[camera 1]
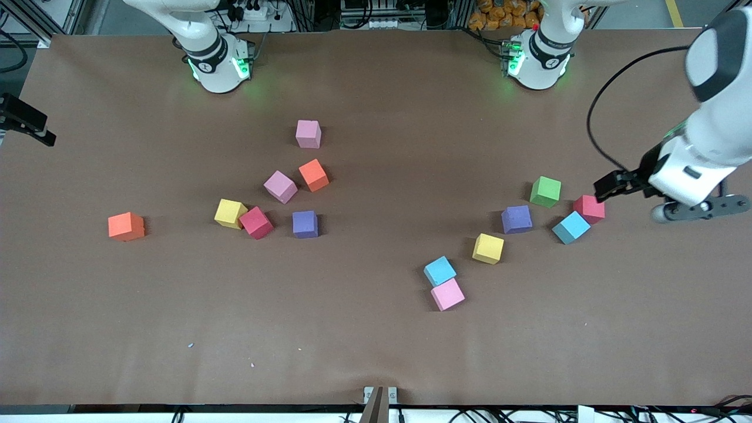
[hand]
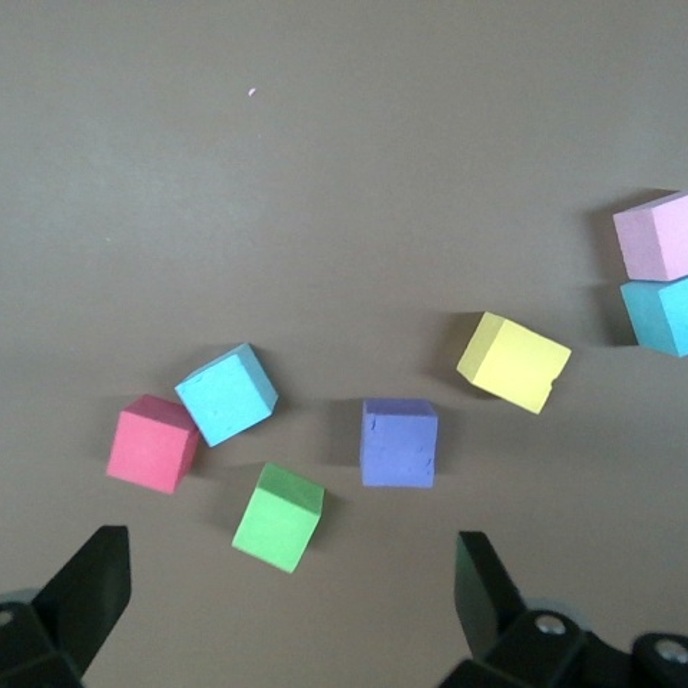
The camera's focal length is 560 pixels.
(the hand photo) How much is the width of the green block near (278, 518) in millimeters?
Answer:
About 62 millimeters
